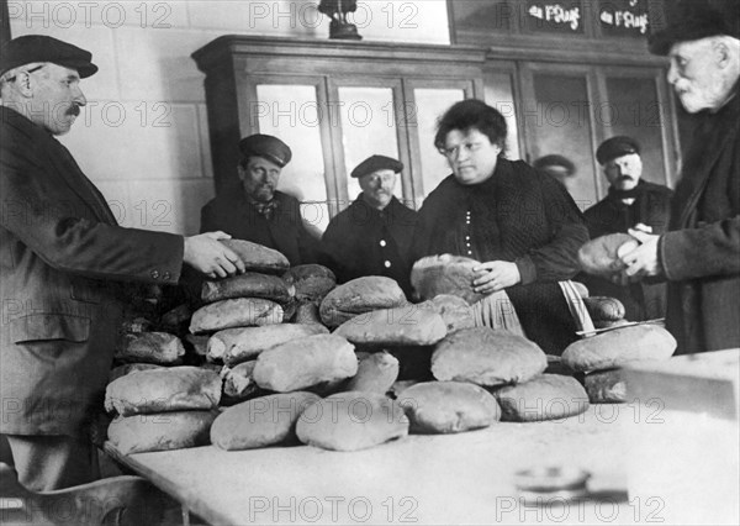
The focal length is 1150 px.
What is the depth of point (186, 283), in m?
3.88
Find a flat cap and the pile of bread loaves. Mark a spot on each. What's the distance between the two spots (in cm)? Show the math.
Flat cap: at (267, 148), depth ≈ 399.0 cm
Pile of bread loaves: at (327, 364), depth ≈ 368.4 cm
Difference in the image plane ≈ 75.5 cm
Depth difference = 399.0 - 368.4 = 30.6 cm
Straight-line distance = √(difference in the image plane² + depth difference²) = √(75.5² + 30.6²) = 81.5 cm
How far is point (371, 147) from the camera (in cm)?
410.2
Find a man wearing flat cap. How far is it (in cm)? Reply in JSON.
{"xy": [625, 217], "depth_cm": 420.0}
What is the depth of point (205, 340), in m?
3.90
